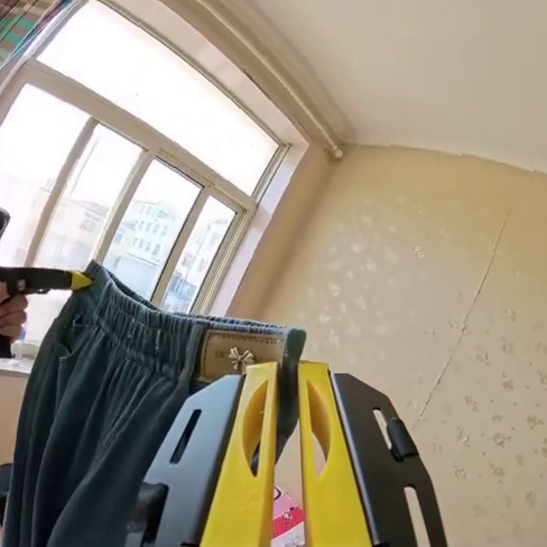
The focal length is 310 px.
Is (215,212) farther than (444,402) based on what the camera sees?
Yes

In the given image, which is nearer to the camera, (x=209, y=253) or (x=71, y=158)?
(x=71, y=158)

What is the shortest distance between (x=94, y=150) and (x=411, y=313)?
76.40 inches

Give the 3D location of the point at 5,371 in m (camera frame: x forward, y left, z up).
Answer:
(1.207, 1.361, -0.376)

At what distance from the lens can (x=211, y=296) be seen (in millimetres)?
2242

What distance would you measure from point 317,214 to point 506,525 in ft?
7.625

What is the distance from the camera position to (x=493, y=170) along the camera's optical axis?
5.805ft

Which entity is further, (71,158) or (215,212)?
(215,212)

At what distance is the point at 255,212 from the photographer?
2351 millimetres

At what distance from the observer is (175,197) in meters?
1.927

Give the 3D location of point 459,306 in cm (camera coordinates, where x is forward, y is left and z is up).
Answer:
(155.7, -100.9, -12.7)

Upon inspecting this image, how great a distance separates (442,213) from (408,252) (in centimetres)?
34.6

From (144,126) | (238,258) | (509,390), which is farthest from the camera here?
(238,258)

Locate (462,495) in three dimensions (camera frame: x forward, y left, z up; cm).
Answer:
(109.8, -94.7, -101.4)

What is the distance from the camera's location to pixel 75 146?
56.80 inches

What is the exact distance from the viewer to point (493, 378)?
129.0 cm

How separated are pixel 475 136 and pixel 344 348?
5.349ft

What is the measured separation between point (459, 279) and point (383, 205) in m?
0.749

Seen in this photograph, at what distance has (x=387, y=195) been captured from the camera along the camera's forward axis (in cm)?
214.3

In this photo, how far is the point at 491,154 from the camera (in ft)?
5.896

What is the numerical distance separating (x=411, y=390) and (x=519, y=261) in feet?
3.136

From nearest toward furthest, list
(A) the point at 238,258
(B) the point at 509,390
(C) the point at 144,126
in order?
(B) the point at 509,390
(C) the point at 144,126
(A) the point at 238,258

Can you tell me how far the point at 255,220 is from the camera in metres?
2.332
